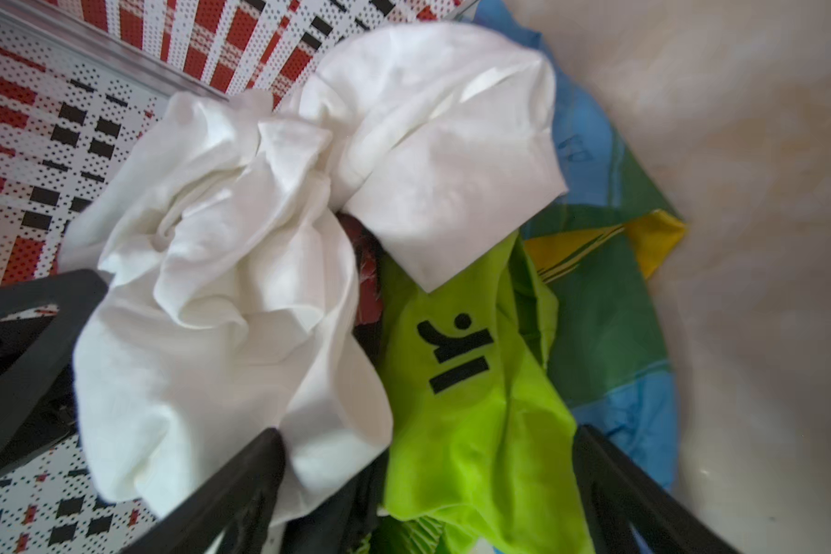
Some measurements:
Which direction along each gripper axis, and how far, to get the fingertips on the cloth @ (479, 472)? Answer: You'd move 2.0 centimeters right, 3.5 centimeters down and 1.5 centimeters forward.
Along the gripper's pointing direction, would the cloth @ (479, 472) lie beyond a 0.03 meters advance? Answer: No
